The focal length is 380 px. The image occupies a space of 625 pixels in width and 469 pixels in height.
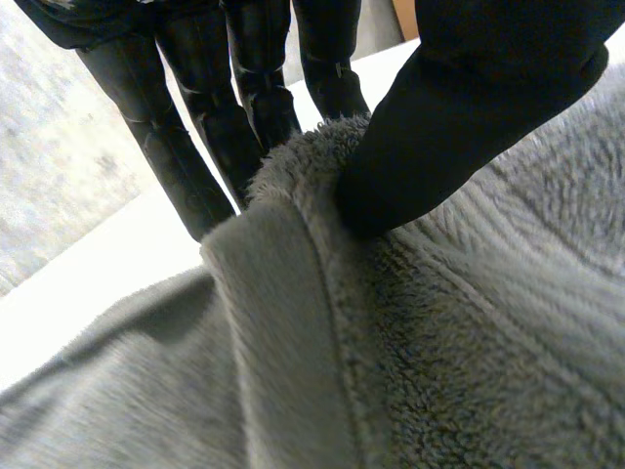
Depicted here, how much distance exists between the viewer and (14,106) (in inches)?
20.20

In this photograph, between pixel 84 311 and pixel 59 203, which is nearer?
pixel 84 311

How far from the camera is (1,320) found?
0.449 m

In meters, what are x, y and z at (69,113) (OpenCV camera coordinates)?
(-0.359, -0.183, 0.560)

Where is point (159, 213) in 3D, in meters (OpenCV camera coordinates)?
(-0.215, -0.034, 0.534)

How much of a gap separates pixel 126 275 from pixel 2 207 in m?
0.239

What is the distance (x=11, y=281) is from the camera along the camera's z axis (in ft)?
1.684

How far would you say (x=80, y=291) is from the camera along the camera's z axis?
16.94 inches

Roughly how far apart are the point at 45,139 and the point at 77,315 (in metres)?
0.301

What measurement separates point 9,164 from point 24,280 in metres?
0.159

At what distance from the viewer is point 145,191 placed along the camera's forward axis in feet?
2.092

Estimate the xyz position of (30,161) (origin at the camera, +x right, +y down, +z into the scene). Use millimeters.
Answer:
(-393, -106, 527)

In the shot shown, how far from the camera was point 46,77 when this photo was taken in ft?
1.768

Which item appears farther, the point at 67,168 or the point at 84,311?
the point at 67,168

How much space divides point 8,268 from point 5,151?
0.156 meters

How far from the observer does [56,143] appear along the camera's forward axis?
0.548 metres

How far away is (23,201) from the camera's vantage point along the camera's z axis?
522 mm

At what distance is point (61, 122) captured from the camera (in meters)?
0.552

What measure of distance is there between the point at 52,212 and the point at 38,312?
0.180 meters

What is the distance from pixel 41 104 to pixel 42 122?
2.6 cm
